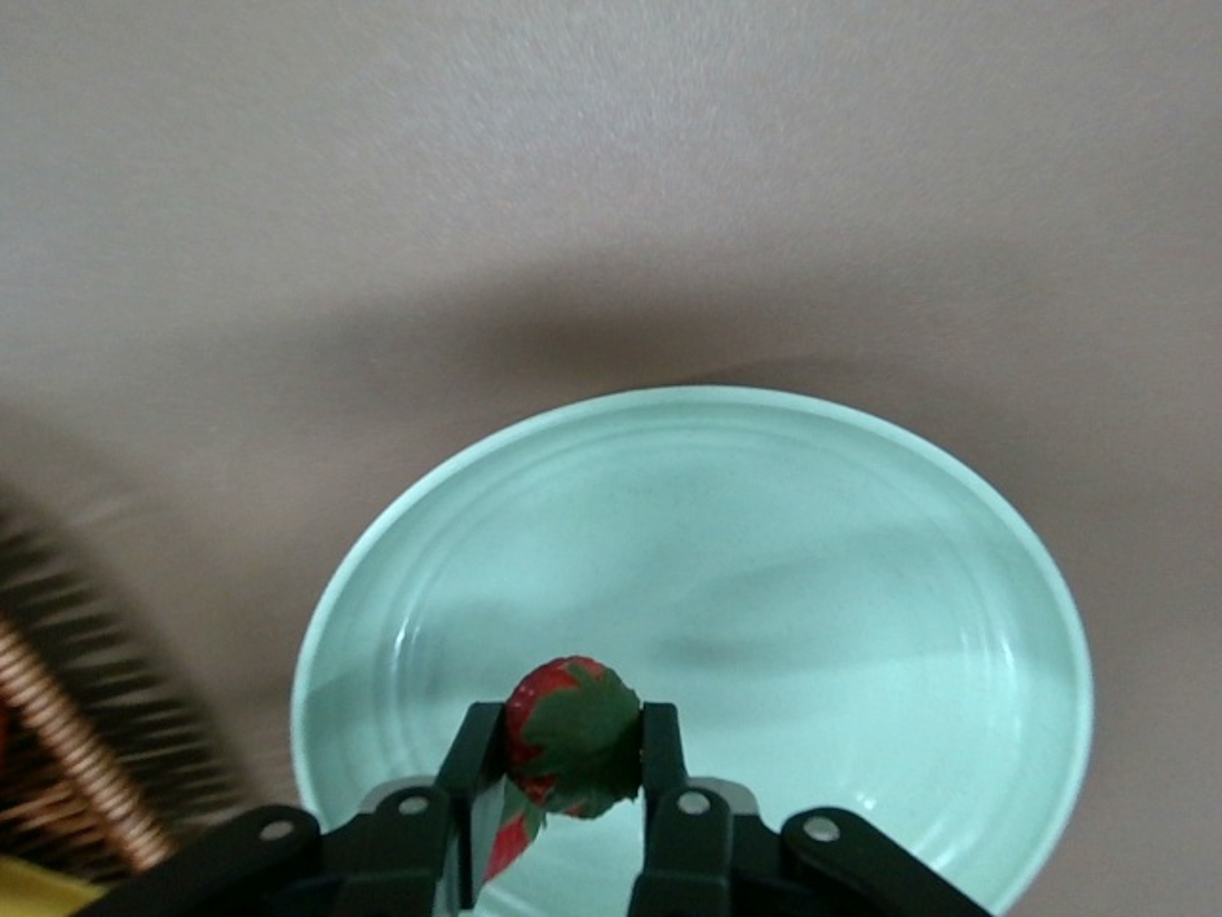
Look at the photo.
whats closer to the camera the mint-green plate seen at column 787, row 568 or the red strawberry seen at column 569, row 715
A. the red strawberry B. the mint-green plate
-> A
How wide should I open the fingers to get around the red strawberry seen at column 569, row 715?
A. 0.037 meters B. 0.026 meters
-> B
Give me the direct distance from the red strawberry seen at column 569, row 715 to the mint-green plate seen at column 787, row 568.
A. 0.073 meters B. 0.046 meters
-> A
